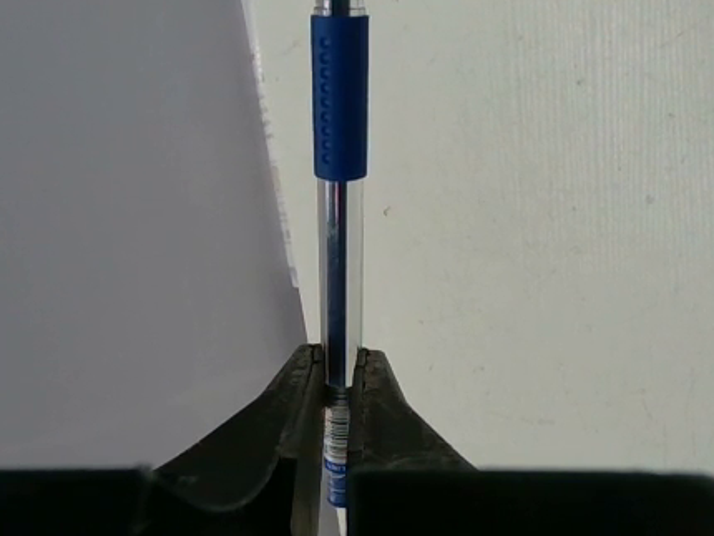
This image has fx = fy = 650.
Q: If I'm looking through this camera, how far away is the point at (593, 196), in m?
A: Approximately 0.345 m
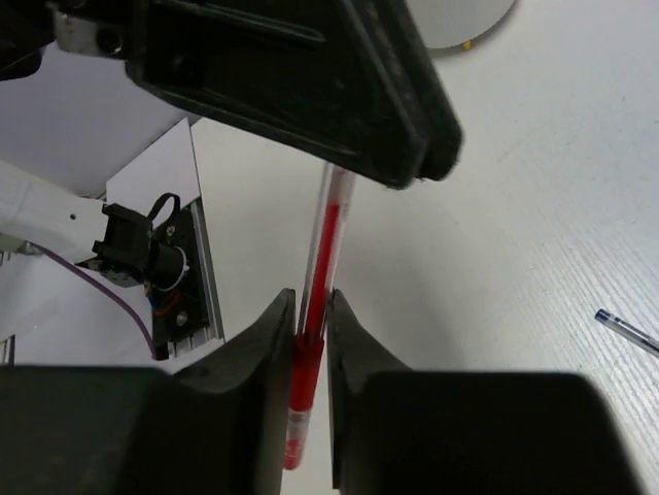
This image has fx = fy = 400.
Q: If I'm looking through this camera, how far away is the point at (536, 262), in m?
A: Approximately 0.358 m
